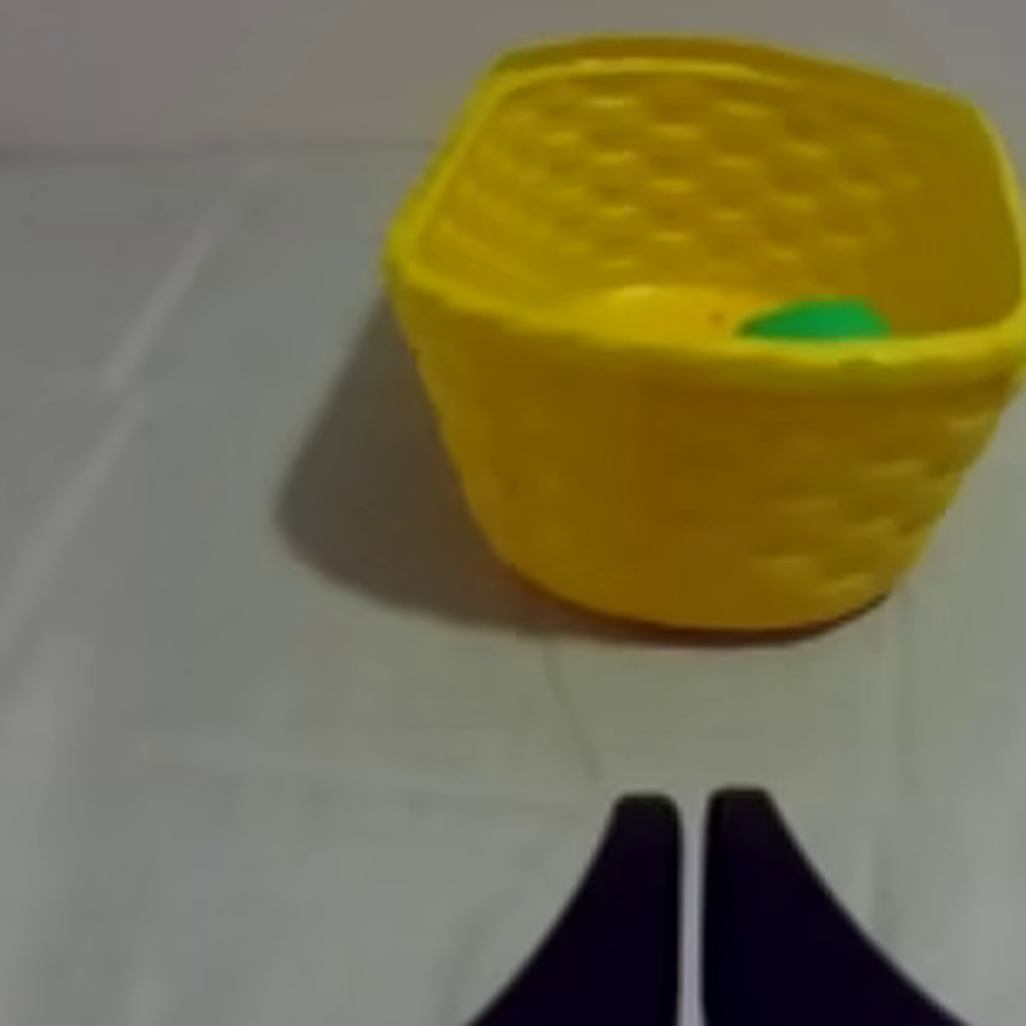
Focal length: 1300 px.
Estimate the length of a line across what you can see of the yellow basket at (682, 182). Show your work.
Real size ~ 17.7 cm
Edge pixels: (391, 259), (1001, 406)
Size in pixels = sqrt((1001 - 391)**2 + (406 - 259)**2) = 627 px
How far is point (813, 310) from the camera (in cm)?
43.7
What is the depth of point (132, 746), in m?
0.362
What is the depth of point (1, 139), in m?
0.661
